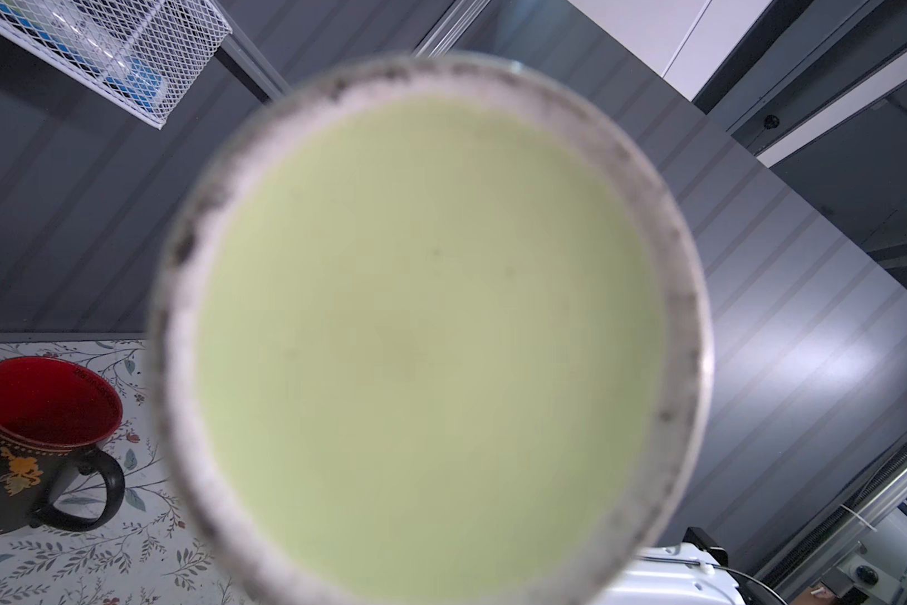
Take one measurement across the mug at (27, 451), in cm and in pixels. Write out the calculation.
Physical size ≈ 14.7 cm
Edge pixels: (24, 357), (30, 525)
Size in pixels = √((30 - 24)² + (525 - 357)²) = 168 px
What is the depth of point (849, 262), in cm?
60.0
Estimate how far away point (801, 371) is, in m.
0.611
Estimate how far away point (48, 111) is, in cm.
37.3
